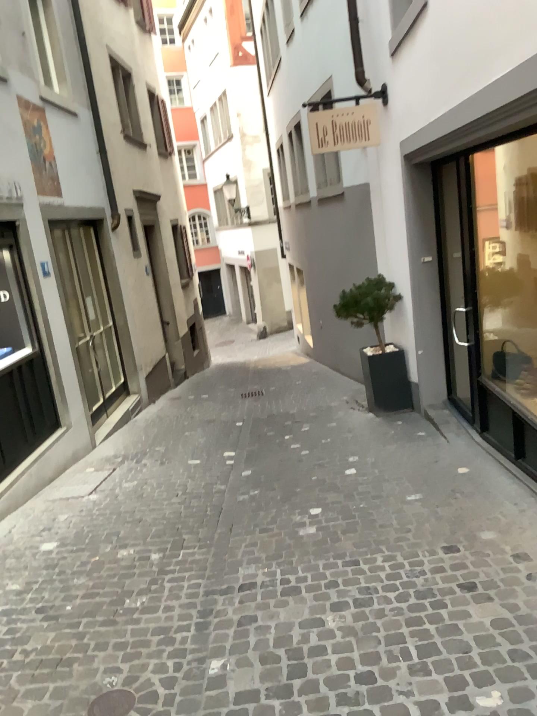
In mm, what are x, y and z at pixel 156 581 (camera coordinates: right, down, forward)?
(-626, 1252, 3320)

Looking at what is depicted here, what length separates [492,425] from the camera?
15.4 feet

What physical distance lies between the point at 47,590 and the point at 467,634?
226 cm

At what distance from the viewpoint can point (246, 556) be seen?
3477 millimetres

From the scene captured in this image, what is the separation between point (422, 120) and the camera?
179 inches

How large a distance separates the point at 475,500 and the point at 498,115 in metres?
2.28

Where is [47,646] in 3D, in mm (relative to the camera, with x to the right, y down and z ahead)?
(-1034, 1352, 2789)

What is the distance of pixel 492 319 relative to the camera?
4832 millimetres

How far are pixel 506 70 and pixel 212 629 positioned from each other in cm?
297

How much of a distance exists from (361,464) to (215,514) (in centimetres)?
131

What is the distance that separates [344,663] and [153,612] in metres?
1.07

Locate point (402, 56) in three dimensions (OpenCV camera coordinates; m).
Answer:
(1.08, -2.43, 4.85)

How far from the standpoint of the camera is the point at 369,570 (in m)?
3.08

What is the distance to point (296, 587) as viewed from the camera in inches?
119

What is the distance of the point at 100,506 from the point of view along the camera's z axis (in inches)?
185

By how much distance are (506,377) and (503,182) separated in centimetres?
150

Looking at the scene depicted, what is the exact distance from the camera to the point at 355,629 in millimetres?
2602

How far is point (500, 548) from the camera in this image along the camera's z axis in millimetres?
3098
